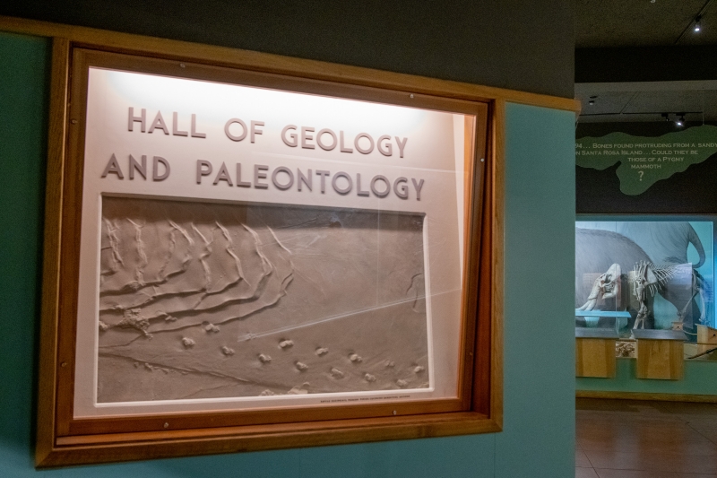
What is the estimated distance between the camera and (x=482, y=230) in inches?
83.4

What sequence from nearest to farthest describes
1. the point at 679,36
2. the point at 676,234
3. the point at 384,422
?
the point at 384,422, the point at 679,36, the point at 676,234

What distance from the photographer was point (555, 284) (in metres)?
2.17

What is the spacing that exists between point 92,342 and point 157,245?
34 centimetres

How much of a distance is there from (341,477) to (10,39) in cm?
170

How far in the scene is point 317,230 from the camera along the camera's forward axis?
6.48 feet

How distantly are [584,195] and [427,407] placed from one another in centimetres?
678

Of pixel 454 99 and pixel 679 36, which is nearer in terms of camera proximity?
pixel 454 99

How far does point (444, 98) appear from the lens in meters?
2.08

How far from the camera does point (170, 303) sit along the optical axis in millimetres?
1795

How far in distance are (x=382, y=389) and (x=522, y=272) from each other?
2.25 ft

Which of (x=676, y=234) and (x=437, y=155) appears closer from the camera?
(x=437, y=155)

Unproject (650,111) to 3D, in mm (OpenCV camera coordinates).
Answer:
(4015, -1751, 7773)

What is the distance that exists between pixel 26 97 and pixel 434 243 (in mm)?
1395

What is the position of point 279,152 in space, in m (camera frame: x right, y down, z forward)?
(-0.27, -0.29, 1.93)

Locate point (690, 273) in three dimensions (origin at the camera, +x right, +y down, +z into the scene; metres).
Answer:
(5.29, 0.54, 8.99)

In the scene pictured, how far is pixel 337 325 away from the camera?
6.51 ft

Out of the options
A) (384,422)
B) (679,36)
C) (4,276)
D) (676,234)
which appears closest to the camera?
(4,276)

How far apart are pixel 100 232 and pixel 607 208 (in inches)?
299

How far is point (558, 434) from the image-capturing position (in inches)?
85.5

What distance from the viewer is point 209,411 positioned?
1.81 metres

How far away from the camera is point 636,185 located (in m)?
7.89

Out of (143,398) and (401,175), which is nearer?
(143,398)
